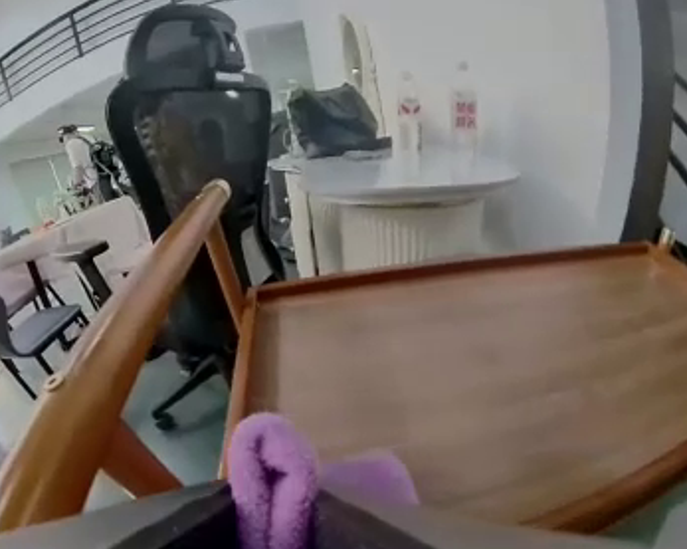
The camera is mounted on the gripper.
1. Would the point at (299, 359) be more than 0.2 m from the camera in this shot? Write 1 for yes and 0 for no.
1
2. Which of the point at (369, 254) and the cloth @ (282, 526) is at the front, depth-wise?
cloth @ (282, 526)
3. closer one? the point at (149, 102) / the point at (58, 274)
point at (149, 102)
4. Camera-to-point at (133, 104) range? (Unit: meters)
0.396
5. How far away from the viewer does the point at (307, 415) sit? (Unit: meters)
0.203
